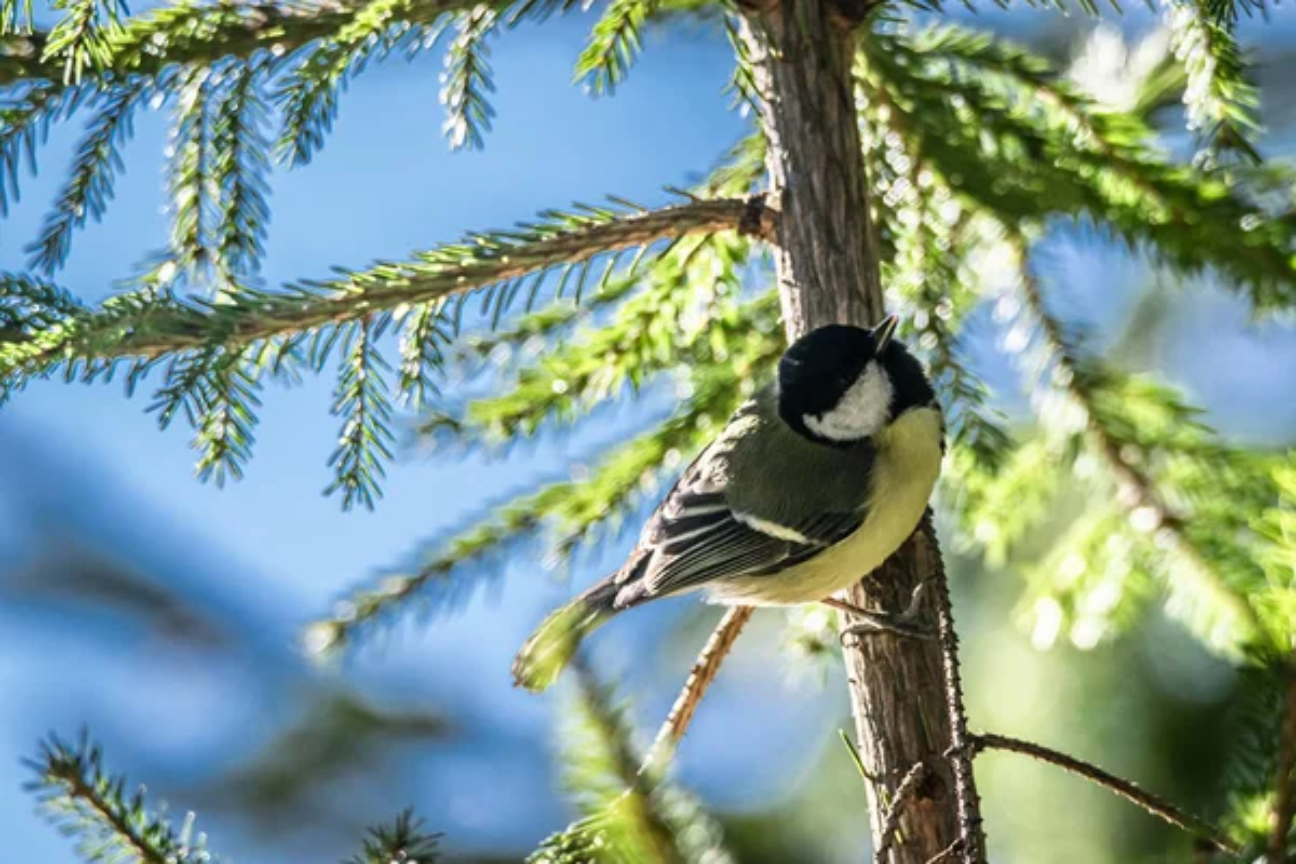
Give the true size of the great tit along its longest axis. Give it in cm. Reply in plain English.
I make the great tit about 13 cm.
Jaw opening for the great tit? Give it in cm. Reply in plain English.
Probably around 5 cm.
If I'm looking through this camera, how far away is the great tit? Give it in cm. Reply in plain English.
Its depth is about 60 cm.
